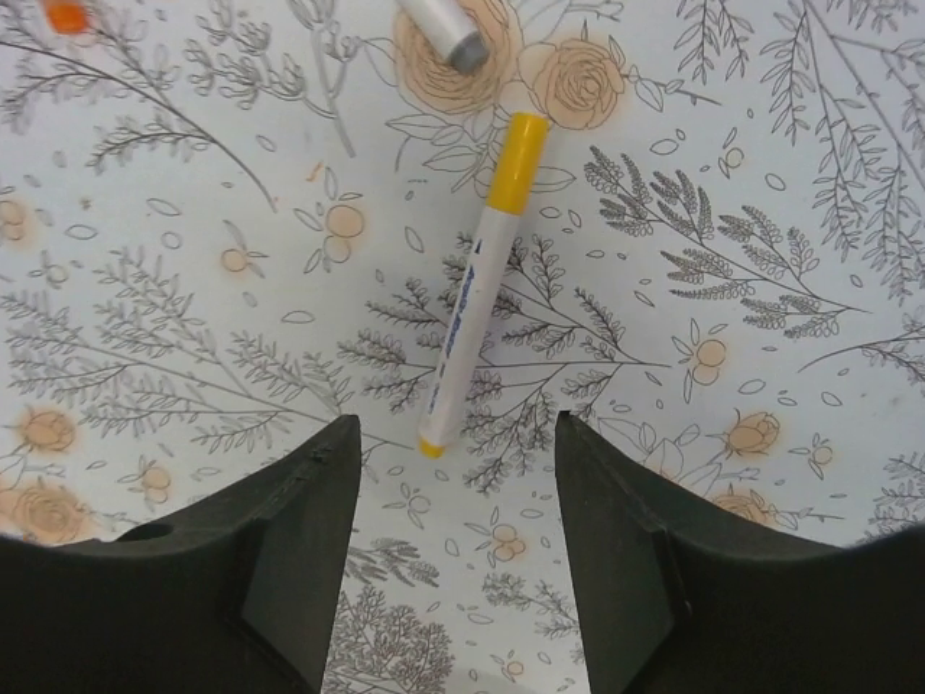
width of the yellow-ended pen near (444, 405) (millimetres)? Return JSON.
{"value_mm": 13}
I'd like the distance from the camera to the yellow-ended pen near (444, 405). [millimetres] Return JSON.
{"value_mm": 203}
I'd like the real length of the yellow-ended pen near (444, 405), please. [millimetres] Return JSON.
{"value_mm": 120}
